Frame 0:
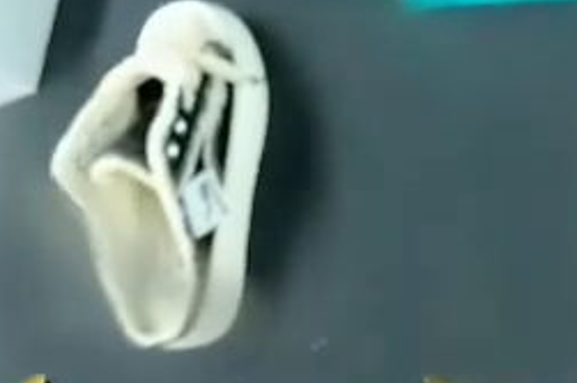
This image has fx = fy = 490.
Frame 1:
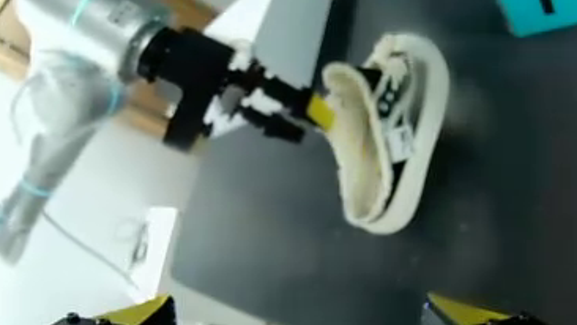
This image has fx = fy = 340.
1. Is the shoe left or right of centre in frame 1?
right
